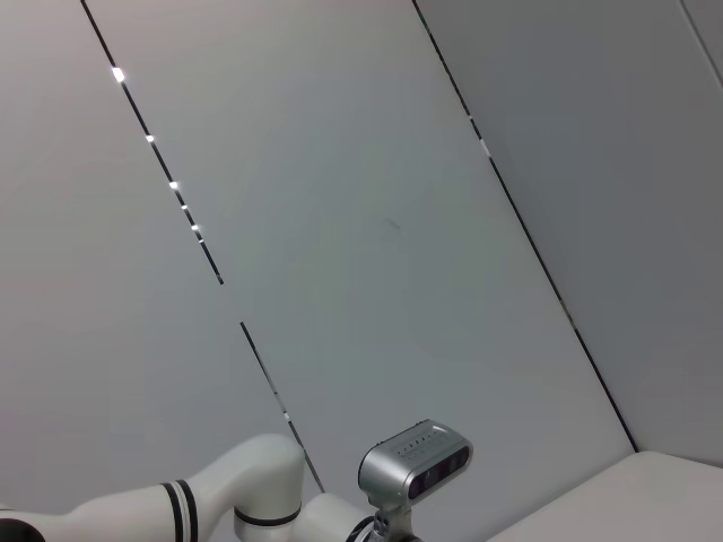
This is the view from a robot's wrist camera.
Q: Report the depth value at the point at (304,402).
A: 875 mm.
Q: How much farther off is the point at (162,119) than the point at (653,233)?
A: 160 mm.
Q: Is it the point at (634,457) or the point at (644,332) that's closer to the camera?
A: The point at (644,332).
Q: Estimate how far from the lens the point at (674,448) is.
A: 856 mm.
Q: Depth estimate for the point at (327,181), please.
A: 891 mm.
